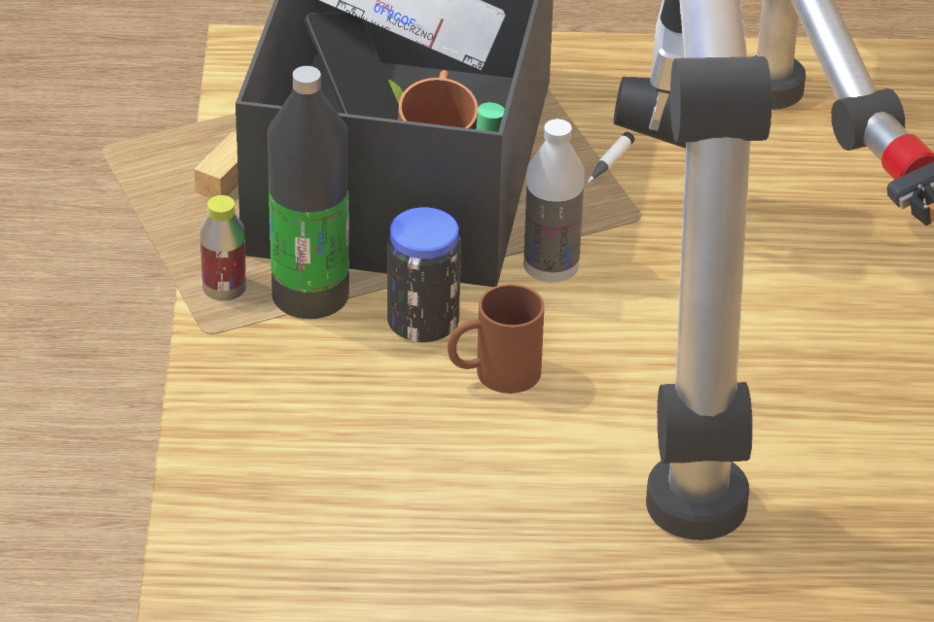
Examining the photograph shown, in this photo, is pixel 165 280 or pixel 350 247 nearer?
pixel 350 247

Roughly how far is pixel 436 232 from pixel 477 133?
0.387ft

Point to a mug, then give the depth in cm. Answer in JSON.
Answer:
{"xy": [505, 339], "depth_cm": 342.5}

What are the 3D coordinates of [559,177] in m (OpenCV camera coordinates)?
(0.104, -0.149, 3.526)

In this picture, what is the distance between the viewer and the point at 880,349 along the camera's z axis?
11.624ft

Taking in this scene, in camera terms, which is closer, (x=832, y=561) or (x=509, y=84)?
(x=832, y=561)

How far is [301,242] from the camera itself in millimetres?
3489

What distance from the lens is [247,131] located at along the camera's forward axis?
352.3cm

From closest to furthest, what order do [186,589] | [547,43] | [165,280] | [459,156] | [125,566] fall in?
1. [186,589]
2. [459,156]
3. [547,43]
4. [125,566]
5. [165,280]

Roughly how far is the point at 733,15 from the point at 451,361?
1.735ft

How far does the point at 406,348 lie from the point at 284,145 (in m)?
0.281

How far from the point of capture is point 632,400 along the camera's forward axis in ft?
11.386

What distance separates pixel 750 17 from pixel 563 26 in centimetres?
30.7

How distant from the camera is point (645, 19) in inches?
201.98

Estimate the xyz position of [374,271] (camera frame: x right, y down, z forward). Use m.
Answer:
(-0.107, -0.045, 3.625)

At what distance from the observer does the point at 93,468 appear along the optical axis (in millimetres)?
4312

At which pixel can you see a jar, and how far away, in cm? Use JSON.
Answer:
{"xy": [423, 275], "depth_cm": 346.5}

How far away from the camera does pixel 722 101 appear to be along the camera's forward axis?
3.047 metres

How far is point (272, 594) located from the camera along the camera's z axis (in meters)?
3.238
